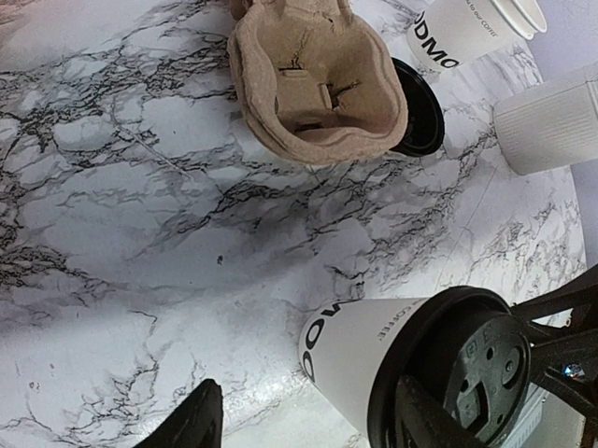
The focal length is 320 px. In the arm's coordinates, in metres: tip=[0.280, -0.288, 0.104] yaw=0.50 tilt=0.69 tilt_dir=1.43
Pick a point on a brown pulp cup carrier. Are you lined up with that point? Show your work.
Brown pulp cup carrier: pixel (320, 93)
Spot straight below the gripper: (237, 334)
Offset right in the picture ≈ 0.052 m
Offset up in the picture ≈ 0.157 m
Picture right, in the arm's axes = (cos(yaw), sin(yaw)) = (cos(0.50), sin(0.50)) = (0.878, 0.479)
Picture up, in the arm's axes = (-sin(yaw), cos(yaw)) = (-0.479, 0.878)
Move = offset right × picture right + offset up × picture up = 0.052 × (0.878, 0.479) + 0.157 × (-0.479, 0.878) = (-0.030, 0.163) m
Goal = tip + move = (0.280, -0.288) + (-0.030, 0.163) = (0.250, -0.125) m
Distance to move = √((-0.030)² + 0.163²) = 0.166 m
Lined up (within 0.02 m)? 0.166 ≥ 0.02, so no
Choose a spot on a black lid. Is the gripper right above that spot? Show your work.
Black lid: pixel (424, 135)
Spot straight below the gripper: (237, 334)
Offset right in the picture ≈ 0.153 m
Offset up in the picture ≈ 0.147 m
Picture right, in the arm's axes = (cos(yaw), sin(yaw)) = (cos(0.50), sin(0.50)) = (0.878, 0.479)
Picture up, in the arm's axes = (-sin(yaw), cos(yaw)) = (-0.479, 0.878)
Move = offset right × picture right + offset up × picture up = 0.153 × (0.878, 0.479) + 0.147 × (-0.479, 0.878) = (0.064, 0.202) m
Goal = tip + move = (0.280, -0.288) + (0.064, 0.202) = (0.344, -0.086) m
Distance to move = √(0.064² + 0.202²) = 0.212 m
Lined up (within 0.02 m)? 0.212 ≥ 0.02, so no
